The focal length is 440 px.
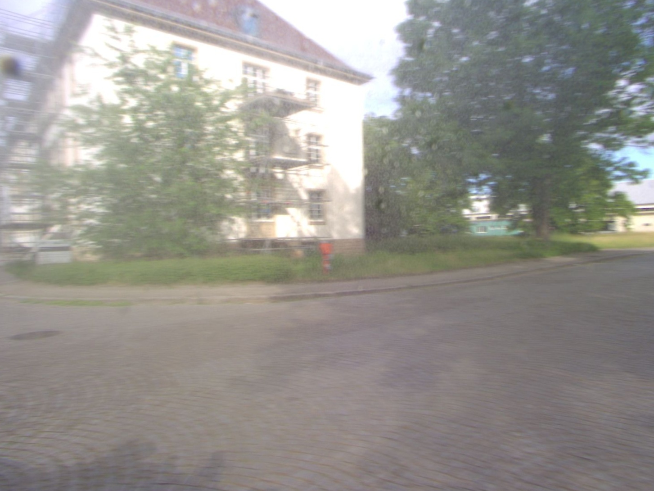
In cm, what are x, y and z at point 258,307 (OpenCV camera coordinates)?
(-154, 134, 999)

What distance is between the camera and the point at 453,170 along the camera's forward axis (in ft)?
73.5

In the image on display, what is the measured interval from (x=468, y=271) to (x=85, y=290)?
489 inches

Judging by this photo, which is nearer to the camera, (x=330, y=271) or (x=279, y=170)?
(x=330, y=271)

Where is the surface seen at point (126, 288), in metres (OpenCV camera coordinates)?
(-5.86, 1.22, 13.22)

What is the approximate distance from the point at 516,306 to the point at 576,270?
904cm

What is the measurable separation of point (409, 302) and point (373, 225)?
37.2 metres

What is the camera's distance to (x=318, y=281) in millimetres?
13590

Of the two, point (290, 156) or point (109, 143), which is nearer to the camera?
point (109, 143)

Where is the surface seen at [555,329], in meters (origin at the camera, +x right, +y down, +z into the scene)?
(3.40, 1.20, 6.43)

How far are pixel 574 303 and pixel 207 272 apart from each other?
9.81 meters

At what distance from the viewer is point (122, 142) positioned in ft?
55.6

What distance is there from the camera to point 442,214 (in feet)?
194

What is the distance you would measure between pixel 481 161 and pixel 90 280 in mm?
15217

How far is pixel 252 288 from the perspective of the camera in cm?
1252

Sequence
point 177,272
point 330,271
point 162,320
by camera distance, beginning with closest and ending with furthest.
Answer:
point 162,320 → point 177,272 → point 330,271

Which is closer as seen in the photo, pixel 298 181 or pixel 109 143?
pixel 109 143

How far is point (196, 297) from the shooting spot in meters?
11.5

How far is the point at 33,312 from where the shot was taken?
9.90m

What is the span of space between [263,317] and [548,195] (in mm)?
18729

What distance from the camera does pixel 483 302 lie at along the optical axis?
8.89 metres

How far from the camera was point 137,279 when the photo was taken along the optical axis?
13.8 meters

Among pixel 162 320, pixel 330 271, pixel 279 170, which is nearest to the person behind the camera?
pixel 162 320
